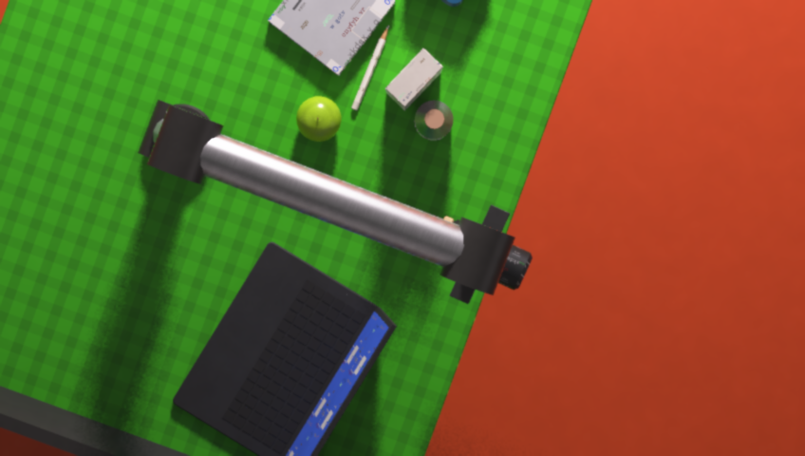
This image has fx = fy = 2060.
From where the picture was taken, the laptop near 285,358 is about 11.0ft away.
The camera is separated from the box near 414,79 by 10.5ft.
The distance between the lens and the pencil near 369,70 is 11.0ft.
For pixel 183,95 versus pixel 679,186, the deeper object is pixel 679,186.
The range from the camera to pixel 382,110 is 11.0ft.
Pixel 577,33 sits 11.0ft from the camera.
